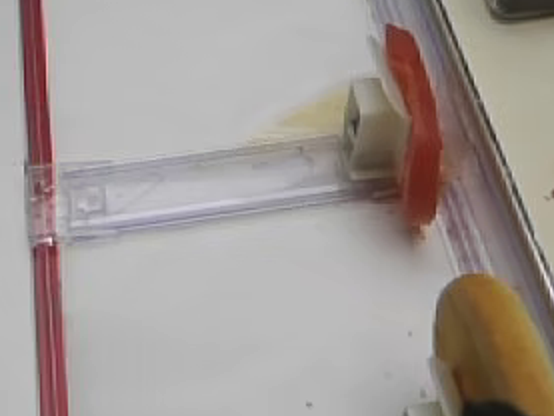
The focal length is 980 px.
[request] Is the spot at x=247, y=393 at a shallower depth than the spot at x=157, y=121? Answer yes or no.
[reply] yes
[request] Tell me the distance from the camera to the spot at x=277, y=215. Round it.
[reply] 40 cm
[request] How far into the scene is the spot at x=17, y=5, counting from the camera? Round it.
[reply] 47 cm
[request] What's the range from the camera to the spot at x=269, y=409? Round it.
[reply] 35 cm
